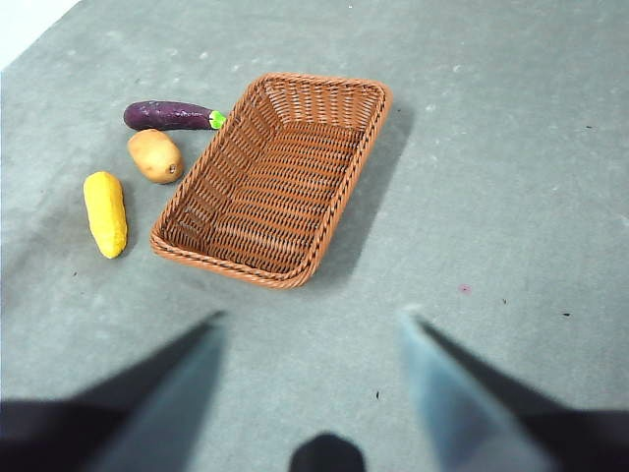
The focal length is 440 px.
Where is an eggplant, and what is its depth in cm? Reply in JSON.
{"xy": [142, 115], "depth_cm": 64.4}
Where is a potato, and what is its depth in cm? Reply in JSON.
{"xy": [153, 151], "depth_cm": 56.4}
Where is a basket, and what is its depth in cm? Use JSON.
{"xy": [252, 215], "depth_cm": 53.0}
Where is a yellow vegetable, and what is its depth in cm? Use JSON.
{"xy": [101, 187], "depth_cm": 56.2}
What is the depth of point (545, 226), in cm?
45.6
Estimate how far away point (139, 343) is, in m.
0.47
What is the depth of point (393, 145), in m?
0.56
